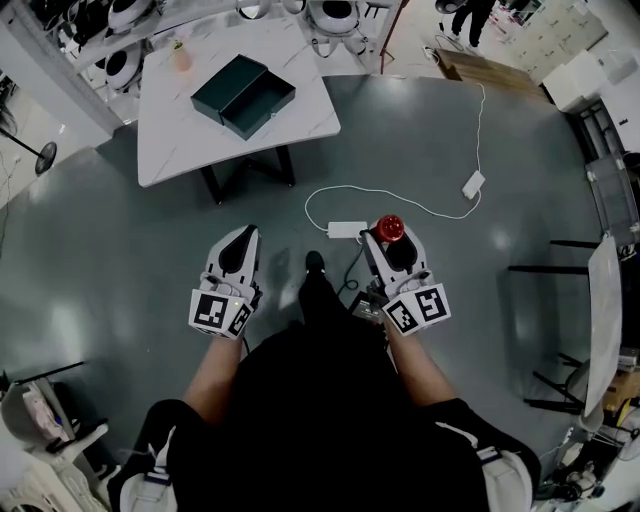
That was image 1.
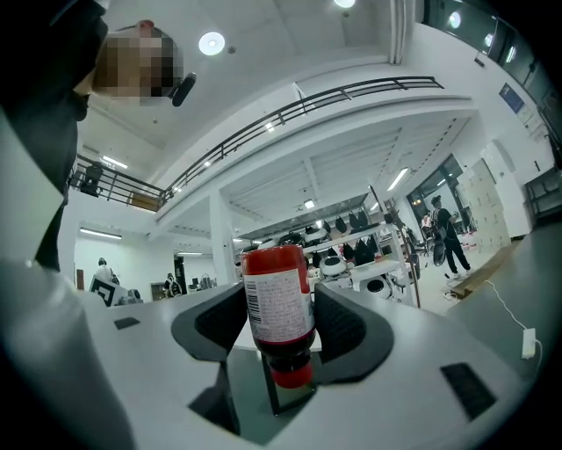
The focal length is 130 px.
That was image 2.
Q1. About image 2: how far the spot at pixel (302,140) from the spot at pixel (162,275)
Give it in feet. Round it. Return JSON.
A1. {"result_ft": 17}

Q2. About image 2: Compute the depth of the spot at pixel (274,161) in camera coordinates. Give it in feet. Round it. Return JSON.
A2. {"result_ft": 6}

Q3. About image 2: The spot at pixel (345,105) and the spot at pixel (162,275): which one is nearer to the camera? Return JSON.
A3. {"result": "spot at pixel (345,105)"}

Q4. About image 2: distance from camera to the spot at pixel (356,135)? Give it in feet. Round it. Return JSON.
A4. {"result_ft": 5}

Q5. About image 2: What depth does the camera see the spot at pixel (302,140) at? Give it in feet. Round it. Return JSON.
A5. {"result_ft": 5}

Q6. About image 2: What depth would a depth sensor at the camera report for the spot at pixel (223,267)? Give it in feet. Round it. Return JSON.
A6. {"result_ft": 5}

